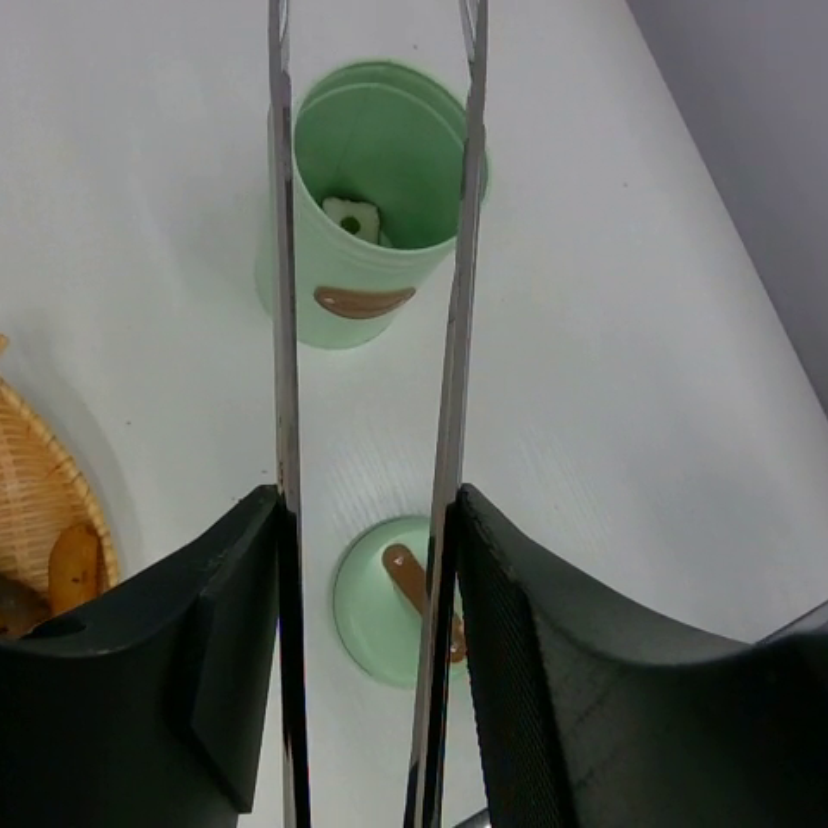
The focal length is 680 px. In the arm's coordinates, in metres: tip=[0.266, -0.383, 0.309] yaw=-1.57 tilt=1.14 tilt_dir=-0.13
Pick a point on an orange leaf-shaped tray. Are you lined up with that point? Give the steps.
Orange leaf-shaped tray: at (0, 487)
Where the gripper would land, going straight down: (244, 557)
Gap right in the picture ≈ -0.142 m
Gap up in the picture ≈ 0.036 m
Picture right, in the arm's axes = (cos(yaw), sin(yaw)) = (cos(-1.57), sin(-1.57)) = (0.001, -1.000)
Picture up, in the arm's axes = (-sin(yaw), cos(yaw)) = (1.000, 0.001)
Move = gap right · picture right + gap up · picture up = -0.142 · (0.001, -1.000) + 0.036 · (1.000, 0.001) = (0.036, 0.142) m
Target = tip + move = (0.266, -0.383) + (0.036, 0.142) = (0.302, -0.241) m
Distance to move = √(0.036² + 0.142²) = 0.146 m
Lined up (within 0.02 m)? 0.146 ≥ 0.02, so no
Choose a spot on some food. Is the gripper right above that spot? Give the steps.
Food: at (73, 559)
Where the gripper would land, going straight down: (244, 557)
Gap right in the picture ≈ -0.096 m
Gap up in the picture ≈ -0.005 m
Picture right, in the arm's axes = (cos(yaw), sin(yaw)) = (cos(-1.57), sin(-1.57)) = (0.001, -1.000)
Picture up, in the arm's axes = (-sin(yaw), cos(yaw)) = (1.000, 0.001)
Move = gap right · picture right + gap up · picture up = -0.096 · (0.001, -1.000) + (-0.005) · (1.000, 0.001) = (-0.005, 0.096) m
Target = tip + move = (0.266, -0.383) + (-0.005, 0.096) = (0.261, -0.287) m
Distance to move = √((-0.005)² + 0.096²) = 0.096 m
Lined up (within 0.02 m)? 0.096 ≥ 0.02, so no
